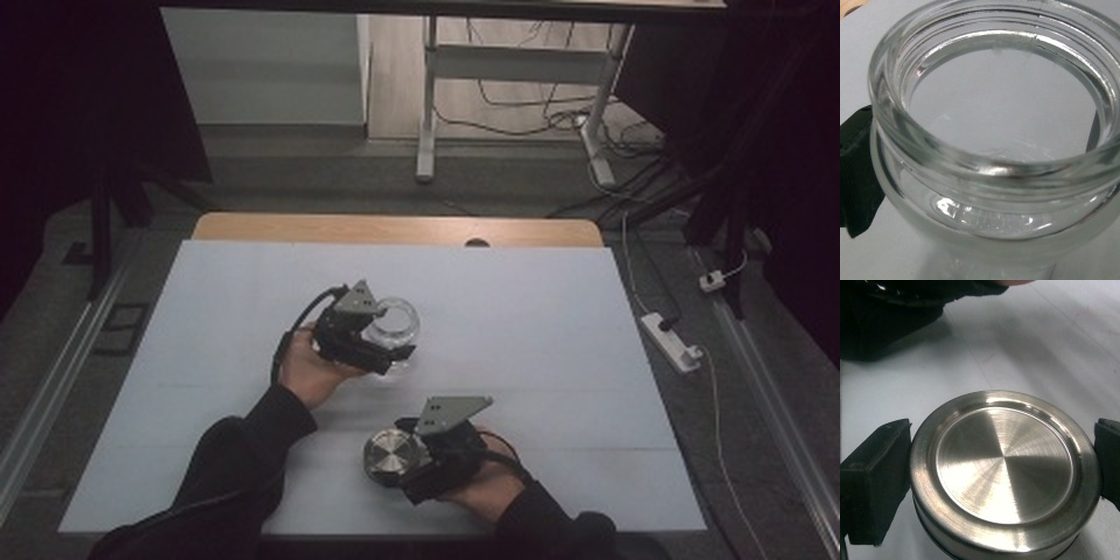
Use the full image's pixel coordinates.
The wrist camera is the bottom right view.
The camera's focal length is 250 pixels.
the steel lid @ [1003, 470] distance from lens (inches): 3
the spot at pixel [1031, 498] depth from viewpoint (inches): 3
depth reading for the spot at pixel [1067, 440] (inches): 4
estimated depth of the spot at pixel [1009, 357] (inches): 8
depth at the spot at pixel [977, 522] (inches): 3
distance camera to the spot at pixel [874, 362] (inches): 8
